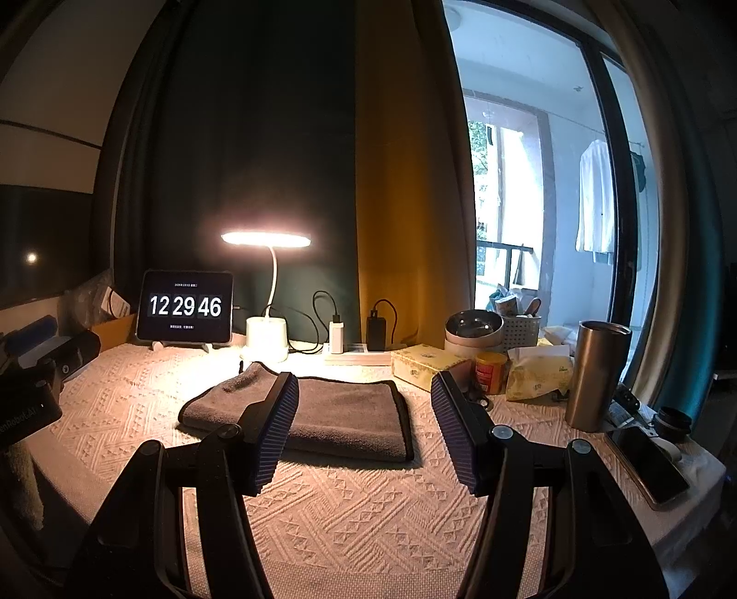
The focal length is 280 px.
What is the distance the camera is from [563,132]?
166.7cm

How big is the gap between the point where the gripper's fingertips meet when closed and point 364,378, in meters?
0.39

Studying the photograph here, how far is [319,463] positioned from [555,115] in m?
2.85

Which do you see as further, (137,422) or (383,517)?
(137,422)

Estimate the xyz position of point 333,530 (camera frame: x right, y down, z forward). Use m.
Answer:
(-0.027, 0.196, 0.183)

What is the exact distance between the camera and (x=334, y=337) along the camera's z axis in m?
0.56

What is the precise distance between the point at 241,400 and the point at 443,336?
0.45 m

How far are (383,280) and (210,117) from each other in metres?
0.63

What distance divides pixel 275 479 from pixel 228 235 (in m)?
0.37

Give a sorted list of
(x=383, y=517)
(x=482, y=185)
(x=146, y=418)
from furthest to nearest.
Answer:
1. (x=482, y=185)
2. (x=146, y=418)
3. (x=383, y=517)

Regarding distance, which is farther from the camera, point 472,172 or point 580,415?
point 472,172

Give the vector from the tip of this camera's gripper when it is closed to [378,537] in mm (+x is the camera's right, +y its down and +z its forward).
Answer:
(10, 162, 47)

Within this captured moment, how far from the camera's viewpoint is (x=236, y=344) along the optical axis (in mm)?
625

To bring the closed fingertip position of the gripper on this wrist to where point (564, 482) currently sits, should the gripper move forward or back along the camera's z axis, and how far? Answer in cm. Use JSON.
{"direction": "back", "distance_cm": 7.8}

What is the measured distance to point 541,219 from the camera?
6.519 feet

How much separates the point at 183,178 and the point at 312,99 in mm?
384

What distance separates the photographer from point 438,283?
0.60 meters

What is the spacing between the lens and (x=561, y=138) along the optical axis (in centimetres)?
169.7

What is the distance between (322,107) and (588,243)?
1811 mm

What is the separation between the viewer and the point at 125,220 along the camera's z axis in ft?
1.79

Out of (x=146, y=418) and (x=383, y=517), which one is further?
(x=146, y=418)

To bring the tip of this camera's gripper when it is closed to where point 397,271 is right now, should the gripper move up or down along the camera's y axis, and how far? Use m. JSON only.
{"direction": "up", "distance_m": 0.101}

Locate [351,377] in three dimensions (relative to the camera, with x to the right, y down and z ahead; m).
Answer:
(-0.025, 0.142, 0.517)

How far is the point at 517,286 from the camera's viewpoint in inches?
88.89

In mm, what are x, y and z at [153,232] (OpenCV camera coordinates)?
(-578, -188, 603)

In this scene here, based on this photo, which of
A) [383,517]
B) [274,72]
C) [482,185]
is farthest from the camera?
[482,185]

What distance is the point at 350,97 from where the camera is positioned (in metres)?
0.54
